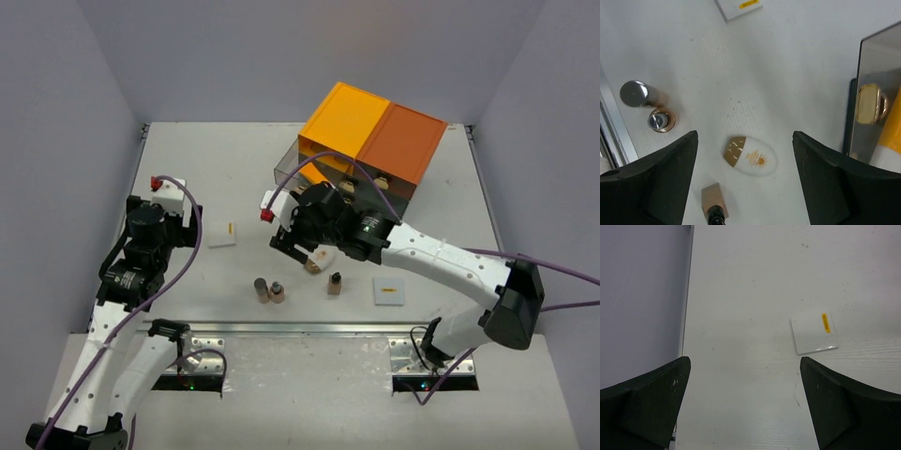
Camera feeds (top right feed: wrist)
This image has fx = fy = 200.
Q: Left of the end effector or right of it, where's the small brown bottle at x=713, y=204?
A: left
